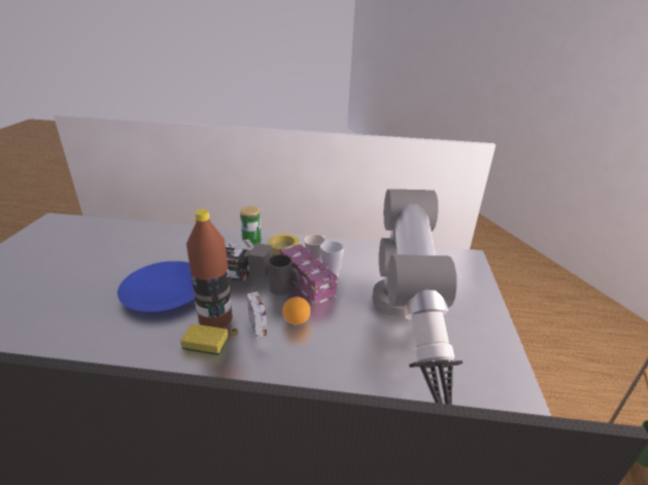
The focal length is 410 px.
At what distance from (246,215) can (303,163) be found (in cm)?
33.7

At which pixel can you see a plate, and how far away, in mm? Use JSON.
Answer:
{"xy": [158, 286], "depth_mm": 1185}

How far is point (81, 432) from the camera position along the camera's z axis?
0.753 meters

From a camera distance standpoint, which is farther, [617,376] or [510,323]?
[617,376]

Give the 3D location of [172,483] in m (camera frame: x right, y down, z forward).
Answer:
(-0.296, 0.471, 0.806)

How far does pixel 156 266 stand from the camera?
124.8 cm

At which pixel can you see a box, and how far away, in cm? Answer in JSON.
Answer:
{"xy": [311, 274], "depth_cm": 114.5}

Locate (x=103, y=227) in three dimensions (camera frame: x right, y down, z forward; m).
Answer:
(-0.792, -0.056, 1.480)

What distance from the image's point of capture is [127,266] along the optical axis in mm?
1276

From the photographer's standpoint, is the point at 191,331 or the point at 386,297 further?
the point at 386,297

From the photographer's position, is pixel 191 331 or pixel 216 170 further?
pixel 216 170

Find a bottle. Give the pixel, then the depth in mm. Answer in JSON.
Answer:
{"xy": [209, 272], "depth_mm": 960}

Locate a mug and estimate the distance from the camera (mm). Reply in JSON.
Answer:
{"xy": [281, 275], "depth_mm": 1144}

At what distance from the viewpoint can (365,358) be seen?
980mm

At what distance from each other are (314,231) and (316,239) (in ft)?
1.230

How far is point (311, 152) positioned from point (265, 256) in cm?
49.2

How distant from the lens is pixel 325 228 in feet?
5.475

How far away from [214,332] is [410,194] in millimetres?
580

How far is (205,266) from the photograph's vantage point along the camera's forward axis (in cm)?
95.0

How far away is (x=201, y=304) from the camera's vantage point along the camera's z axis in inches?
39.81

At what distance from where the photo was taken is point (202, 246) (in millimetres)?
929
